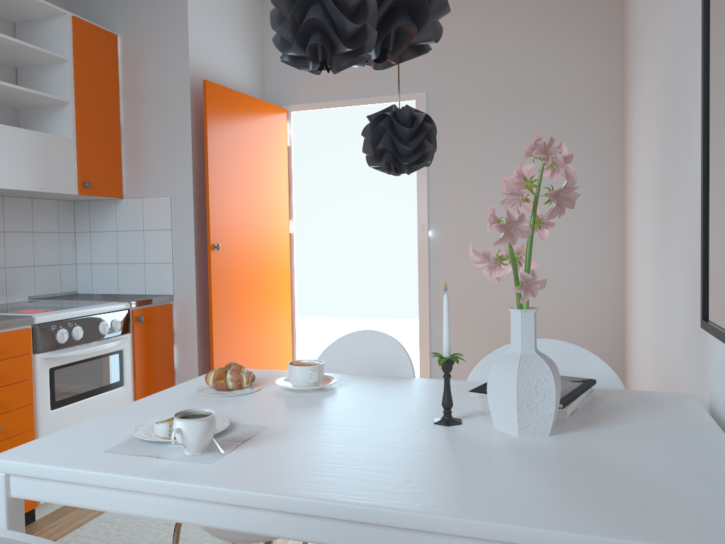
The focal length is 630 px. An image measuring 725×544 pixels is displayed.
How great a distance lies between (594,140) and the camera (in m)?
3.60

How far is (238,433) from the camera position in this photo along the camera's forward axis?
1.25 m

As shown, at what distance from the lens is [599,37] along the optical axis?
3569 mm

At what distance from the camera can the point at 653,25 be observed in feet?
7.54

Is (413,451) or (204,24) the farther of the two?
(204,24)

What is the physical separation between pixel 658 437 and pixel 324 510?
0.67m

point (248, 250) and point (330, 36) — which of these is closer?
point (330, 36)

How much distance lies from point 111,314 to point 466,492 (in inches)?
97.0

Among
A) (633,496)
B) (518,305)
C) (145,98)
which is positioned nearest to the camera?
(633,496)

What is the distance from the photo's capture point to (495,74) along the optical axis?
12.4 feet

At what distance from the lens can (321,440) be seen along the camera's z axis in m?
1.19

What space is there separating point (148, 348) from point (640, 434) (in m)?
2.64

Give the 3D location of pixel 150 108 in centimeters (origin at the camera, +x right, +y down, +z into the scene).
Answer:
(-108, -88, 351)

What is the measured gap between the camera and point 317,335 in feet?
48.8

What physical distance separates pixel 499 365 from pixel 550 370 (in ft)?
0.31

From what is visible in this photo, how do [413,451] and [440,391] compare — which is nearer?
[413,451]

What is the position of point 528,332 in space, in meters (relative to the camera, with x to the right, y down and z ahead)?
(0.36, 0.13, 1.21)

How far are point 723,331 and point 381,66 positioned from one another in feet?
2.86

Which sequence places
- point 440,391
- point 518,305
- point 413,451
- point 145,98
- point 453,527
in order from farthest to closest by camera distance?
point 145,98
point 440,391
point 518,305
point 413,451
point 453,527

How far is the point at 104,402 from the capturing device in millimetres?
2980

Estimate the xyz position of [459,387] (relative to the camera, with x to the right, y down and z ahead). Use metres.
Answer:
(0.29, 0.31, 1.59)

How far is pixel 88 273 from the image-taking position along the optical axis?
3.70 m

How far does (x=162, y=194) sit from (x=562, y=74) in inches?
94.4
